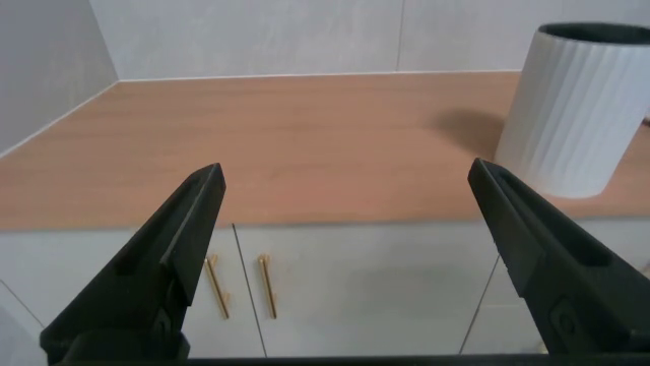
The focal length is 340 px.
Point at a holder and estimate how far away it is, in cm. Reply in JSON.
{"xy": [579, 107], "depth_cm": 38.4}
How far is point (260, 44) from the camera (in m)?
0.882
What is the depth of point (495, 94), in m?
0.778
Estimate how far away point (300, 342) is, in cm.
67.6
